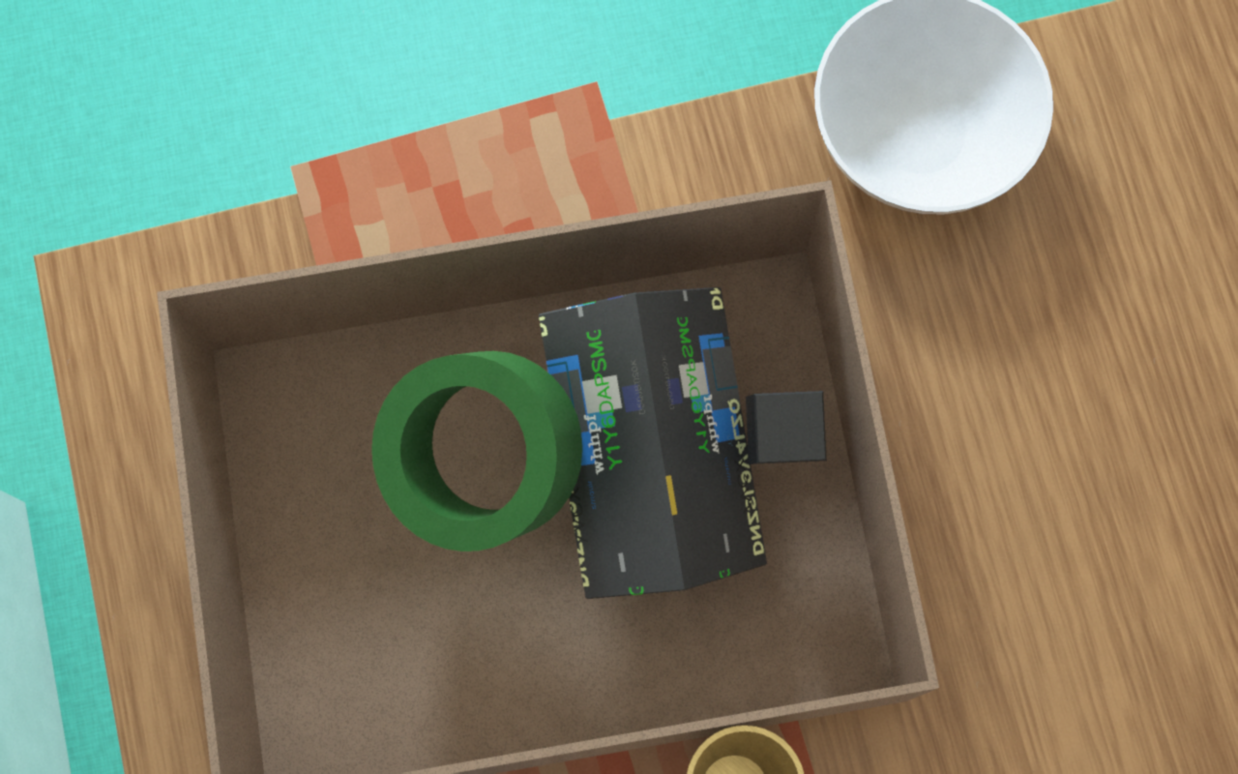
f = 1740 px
The bowl at (933, 104) — depth? No need to be exact.
Roughly 1159 millimeters from the viewpoint.
Estimate how far from the lens the cube at (785, 428) is. No need to be exact.
It's about 1001 millimeters away.
How far is it from the bowl at (933, 104) over to the cube at (785, 428)? No need to be exact.
I'd say 288 millimeters.
Estimate the camera's range to the box at (656, 442). No need to be exact.
Around 972 millimeters.
